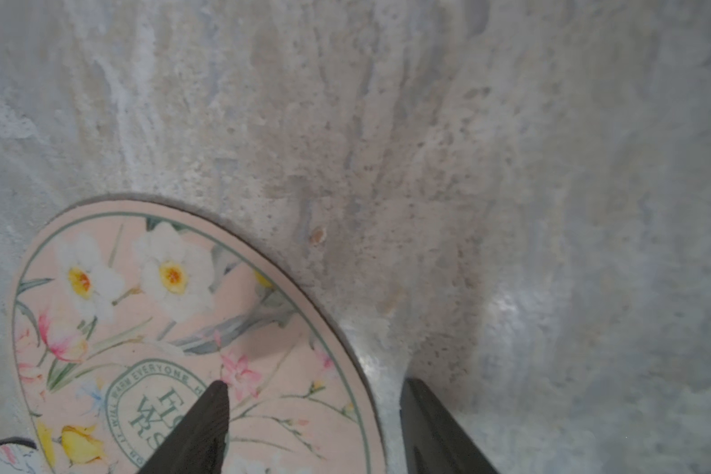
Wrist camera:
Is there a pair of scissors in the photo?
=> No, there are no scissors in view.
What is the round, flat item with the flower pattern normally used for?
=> It looks like a coaster or mat, which is normally put under a cup or dish to protect the surface below.
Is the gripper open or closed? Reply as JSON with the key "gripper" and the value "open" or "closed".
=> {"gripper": "open"}
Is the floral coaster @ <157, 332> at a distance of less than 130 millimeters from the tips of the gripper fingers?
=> Yes.
